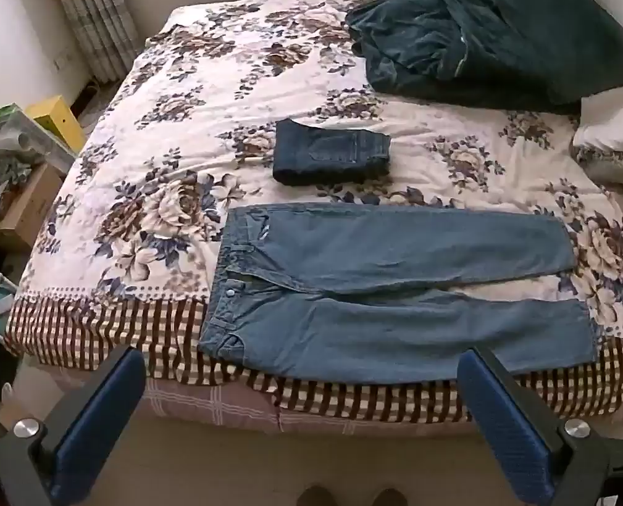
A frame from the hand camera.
1. Is point x=262, y=257 nearer the camera than point x=102, y=135, or is it the reverse?
Point x=262, y=257.
2. I want to know how far point x=583, y=122 is from the camera. I need it in mm.
~954mm.
3. Tell me the depth offset from point x=426, y=330 to point x=378, y=221. I need it in mm.
~140mm.
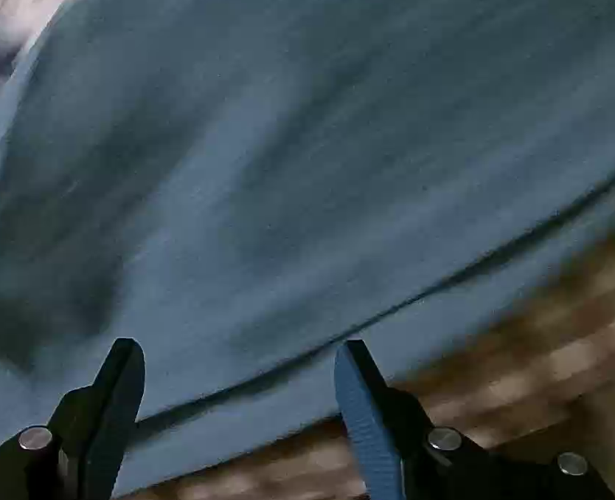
4. Is point x=527, y=482 nearer the camera than point x=150, y=436, or is it the reverse?
Point x=527, y=482.
5. I want to know how far point x=99, y=454 is from the camera. I need it in mm.
~75mm.
